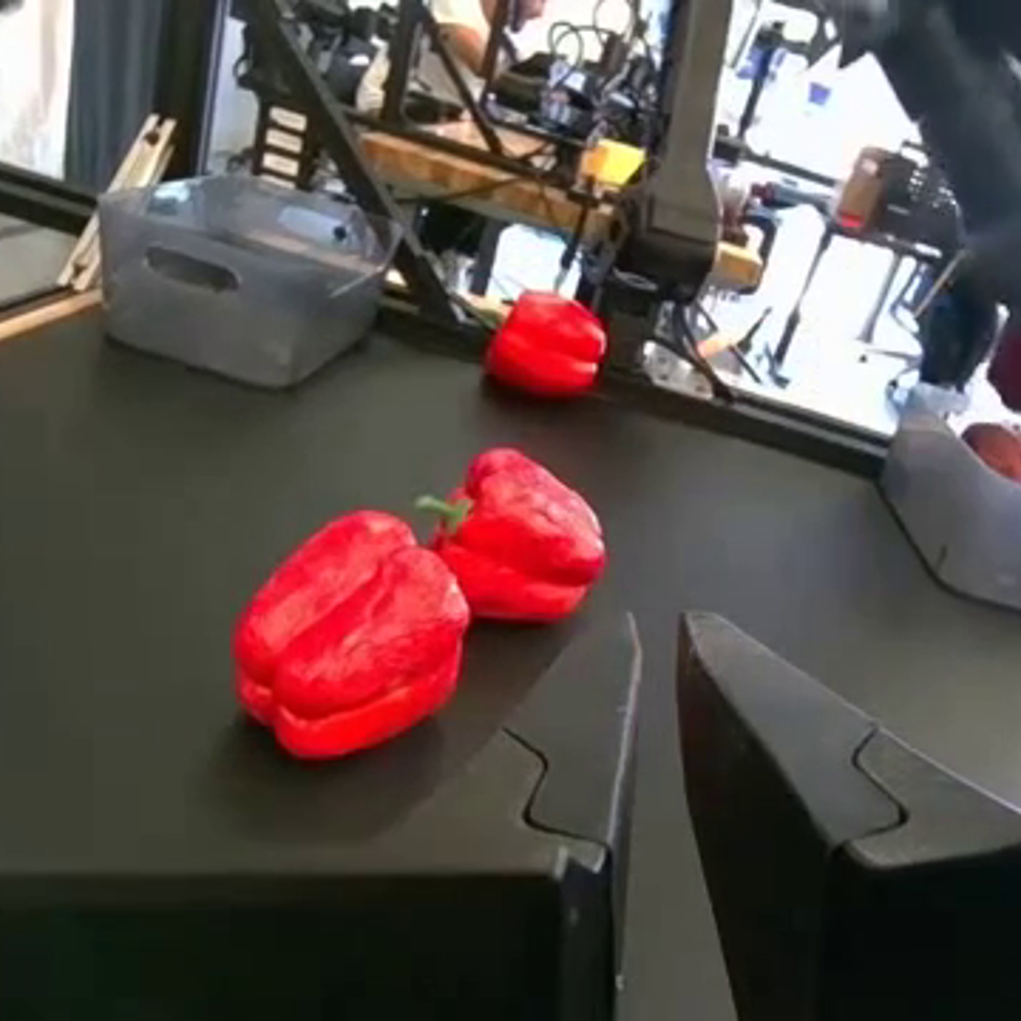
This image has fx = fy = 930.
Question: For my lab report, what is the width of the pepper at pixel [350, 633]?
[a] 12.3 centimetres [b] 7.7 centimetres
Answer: b

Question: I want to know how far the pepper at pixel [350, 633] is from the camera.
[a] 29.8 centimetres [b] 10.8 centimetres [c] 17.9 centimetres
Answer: a

